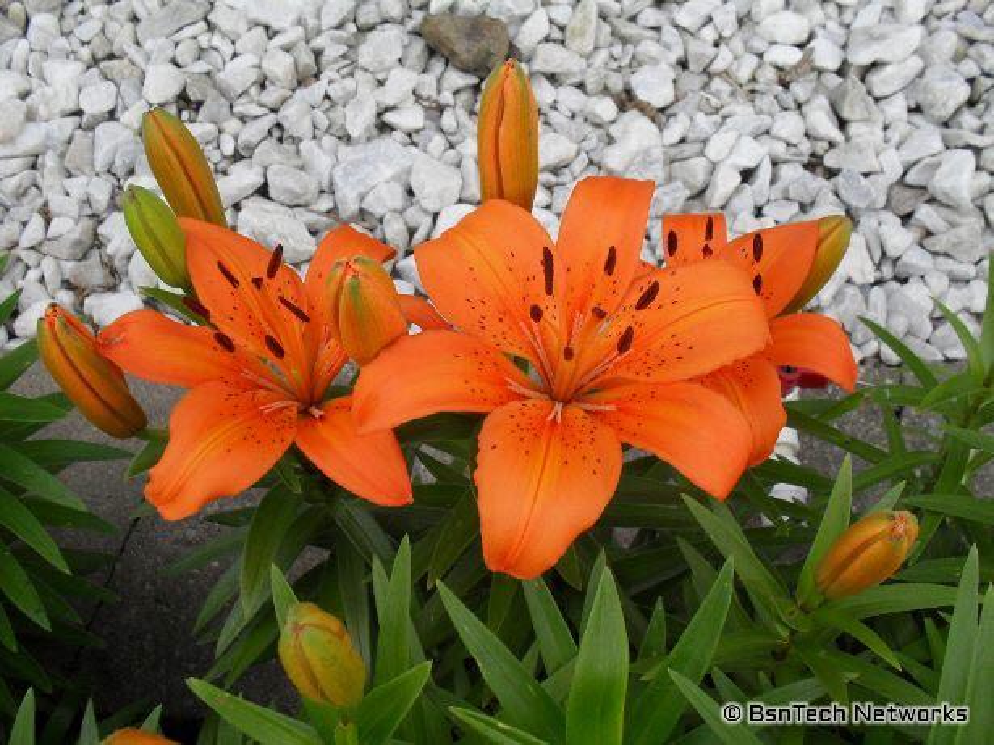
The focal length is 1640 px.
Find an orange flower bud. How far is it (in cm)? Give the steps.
Location: (508, 136)
Opposite edges: (508, 60), (509, 201)
Apparent size = √((509 − 508)² + (201 − 60)²) = 141 px
Physical size ≈ 5.0 cm
Depth = focal length × physical size / apparent size = 1640 × 5.0 / 141 = 58.2 cm
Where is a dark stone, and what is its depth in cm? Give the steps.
Location: (467, 41)
Opposite edges: (421, 28), (506, 52)
Apparent size = √((506 − 421)² + (52 − 28)²) = 88 px
Physical size ≈ 7.0 cm
Depth = focal length × physical size / apparent size = 1640 × 7.0 / 88 = 130.5 cm
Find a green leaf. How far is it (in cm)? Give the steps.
Location: (828, 530)
Opposite edges: (800, 601), (850, 459)
Apparent size = √((850 − 800)² + (601 − 459)²) = 151 px
Physical size ≈ 5.1 cm
Depth = focal length × physical size / apparent size = 1640 × 5.1 / 151 = 55.4 cm
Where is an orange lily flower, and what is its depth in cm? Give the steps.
Location: (572, 362)
Opposite edges: (362, 430), (760, 304)
Apparent size = √((760 − 362)² + (430 − 304)²) = 417 px
Physical size ≈ 14.0 cm
Depth = focal length × physical size / apparent size = 1640 × 14.0 / 417 = 55.1 cm
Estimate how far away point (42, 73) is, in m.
1.33
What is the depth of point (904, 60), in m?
1.32
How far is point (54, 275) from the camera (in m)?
1.23
